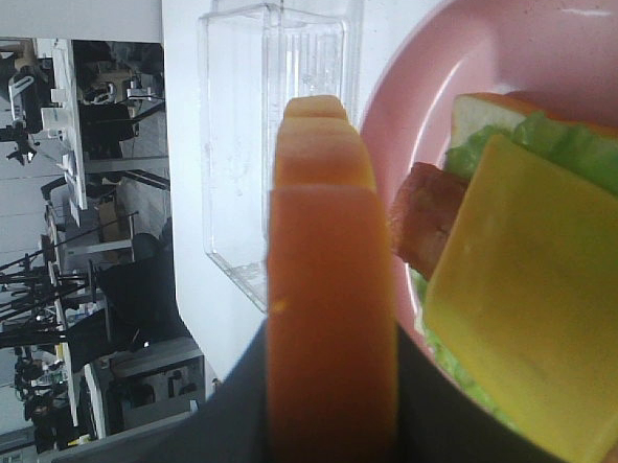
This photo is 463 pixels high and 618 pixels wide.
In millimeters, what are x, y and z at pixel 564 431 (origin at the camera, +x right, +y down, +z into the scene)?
(80, 63, 167)

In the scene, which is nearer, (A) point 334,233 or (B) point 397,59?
(A) point 334,233

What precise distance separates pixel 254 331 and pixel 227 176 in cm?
16.1

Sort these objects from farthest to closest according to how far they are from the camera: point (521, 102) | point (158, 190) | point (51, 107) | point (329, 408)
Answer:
point (158, 190)
point (51, 107)
point (521, 102)
point (329, 408)

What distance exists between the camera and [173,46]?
62.4 centimetres

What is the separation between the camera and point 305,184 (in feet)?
0.297

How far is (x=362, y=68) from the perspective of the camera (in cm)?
29.5

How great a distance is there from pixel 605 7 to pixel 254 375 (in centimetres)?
15.4

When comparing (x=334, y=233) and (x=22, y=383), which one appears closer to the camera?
(x=334, y=233)

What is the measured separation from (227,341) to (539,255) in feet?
1.521

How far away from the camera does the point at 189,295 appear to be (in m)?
0.702

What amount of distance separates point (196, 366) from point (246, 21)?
3.388 metres

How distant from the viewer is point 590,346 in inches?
5.84

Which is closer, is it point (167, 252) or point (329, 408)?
point (329, 408)

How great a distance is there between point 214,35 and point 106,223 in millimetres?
4740

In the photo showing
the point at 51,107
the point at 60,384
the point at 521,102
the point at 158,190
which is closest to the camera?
the point at 521,102

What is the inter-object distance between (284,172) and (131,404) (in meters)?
3.553

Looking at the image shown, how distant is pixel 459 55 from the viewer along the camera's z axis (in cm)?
21.0

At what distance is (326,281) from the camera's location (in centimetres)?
7.7

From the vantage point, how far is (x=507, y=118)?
7.17 inches

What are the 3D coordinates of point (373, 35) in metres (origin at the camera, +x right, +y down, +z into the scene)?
(0.035, -0.107, 0.282)

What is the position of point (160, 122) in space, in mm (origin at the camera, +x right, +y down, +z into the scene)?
(-937, -688, 3315)

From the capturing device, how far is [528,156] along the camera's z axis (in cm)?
16.9
